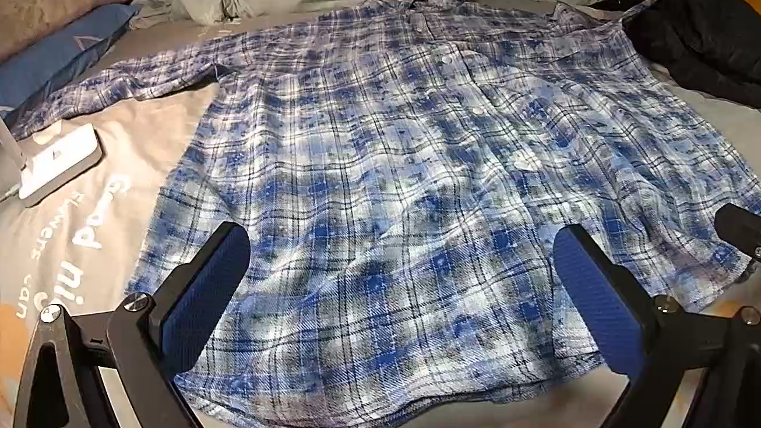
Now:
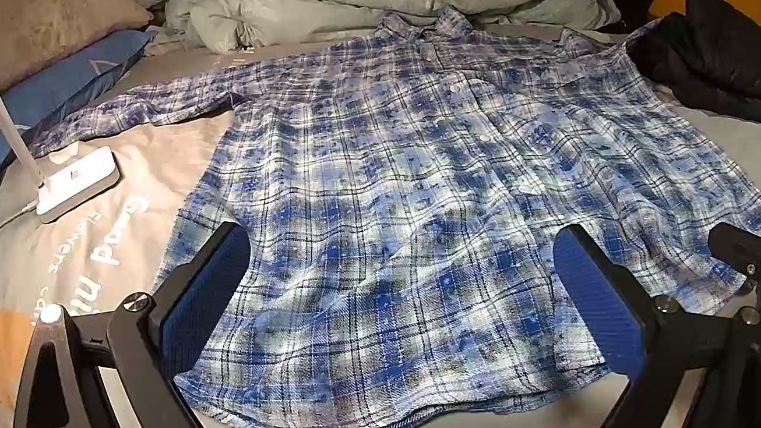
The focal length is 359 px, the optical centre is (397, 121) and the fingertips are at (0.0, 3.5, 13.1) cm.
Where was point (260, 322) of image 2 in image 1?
[246, 307]
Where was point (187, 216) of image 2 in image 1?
[169, 194]
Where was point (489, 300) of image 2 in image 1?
[486, 283]
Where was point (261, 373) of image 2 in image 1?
[248, 361]
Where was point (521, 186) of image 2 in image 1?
[516, 161]
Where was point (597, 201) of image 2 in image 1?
[595, 179]
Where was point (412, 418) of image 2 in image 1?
[408, 409]
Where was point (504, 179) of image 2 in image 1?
[498, 154]
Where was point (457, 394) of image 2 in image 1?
[454, 384]
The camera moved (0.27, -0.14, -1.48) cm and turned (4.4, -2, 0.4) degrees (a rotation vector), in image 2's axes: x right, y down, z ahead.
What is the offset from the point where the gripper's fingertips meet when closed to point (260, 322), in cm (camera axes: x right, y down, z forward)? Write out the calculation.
Same point in image 1: (246, 307)
Lens distortion: too large to triangulate
Estimated depth ≈ 20.2 cm
Right of the camera ≈ -9.3 cm
Down from the camera ≈ 13.6 cm
From the fingertips = (right, down, depth) − fingertips = (-9.3, 13.6, 20.2) − (0.0, 3.5, 13.1) = (-9.3, 10.1, 7.1) cm
Between the fingers? no
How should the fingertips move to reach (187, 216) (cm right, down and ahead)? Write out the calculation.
Same point in image 1: (169, 194)
Lens distortion: too large to triangulate
Estimated depth ≈ 26.1 cm
Right of the camera ≈ -18.0 cm
Down from the camera ≈ 8.2 cm
From the fingertips = (right, down, depth) − fingertips = (-18.0, 8.2, 26.1) − (0.0, 3.5, 13.1) = (-18.0, 4.7, 13.0) cm
Between the fingers? no
